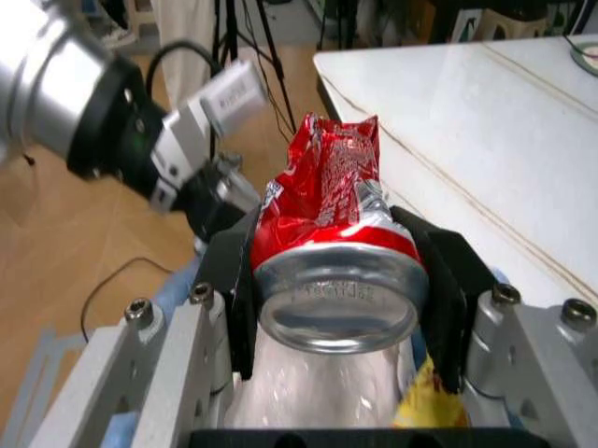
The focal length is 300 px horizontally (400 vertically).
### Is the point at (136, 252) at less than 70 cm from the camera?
no

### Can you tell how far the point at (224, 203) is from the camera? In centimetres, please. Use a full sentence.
The estimated depth of the point at (224, 203) from the camera is 24.0 cm.

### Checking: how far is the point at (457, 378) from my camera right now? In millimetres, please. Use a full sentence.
In this image, the depth of the point at (457, 378) is roughly 92 mm.

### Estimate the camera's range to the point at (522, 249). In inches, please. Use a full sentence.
The range from the camera to the point at (522, 249) is 12.9 in.

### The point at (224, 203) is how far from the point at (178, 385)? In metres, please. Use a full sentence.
The point at (224, 203) lies at a distance from the point at (178, 385) of about 0.187 m.

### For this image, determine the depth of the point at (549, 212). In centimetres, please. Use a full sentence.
From the viewpoint of this photo, the point at (549, 212) is 36.1 cm away.

